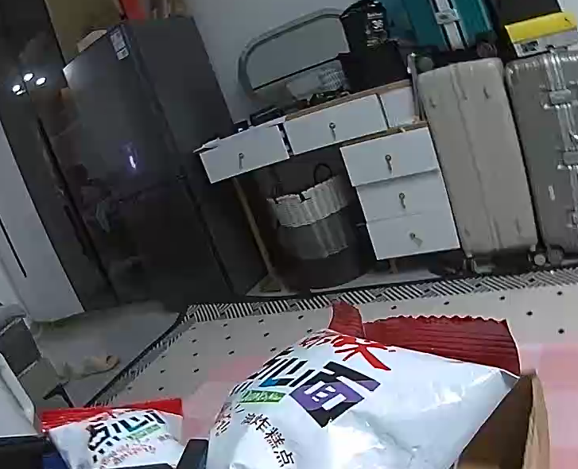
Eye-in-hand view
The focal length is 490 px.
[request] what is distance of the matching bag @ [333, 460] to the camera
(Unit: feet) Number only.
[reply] 0.3
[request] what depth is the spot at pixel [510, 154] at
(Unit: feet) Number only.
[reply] 5.1
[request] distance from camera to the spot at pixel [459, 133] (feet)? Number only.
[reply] 5.3
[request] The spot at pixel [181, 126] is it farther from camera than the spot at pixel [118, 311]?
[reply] no
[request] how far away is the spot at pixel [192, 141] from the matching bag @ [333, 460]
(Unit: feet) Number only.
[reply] 6.9
